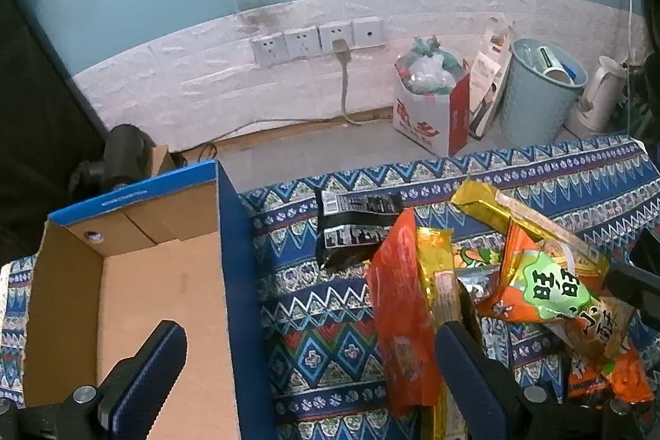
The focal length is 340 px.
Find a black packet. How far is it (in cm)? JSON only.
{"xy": [355, 224], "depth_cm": 30.0}
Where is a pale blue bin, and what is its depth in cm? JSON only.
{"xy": [538, 103], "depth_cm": 65.4}
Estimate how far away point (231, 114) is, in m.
0.875
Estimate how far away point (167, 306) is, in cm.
33.7
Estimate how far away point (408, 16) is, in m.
0.675
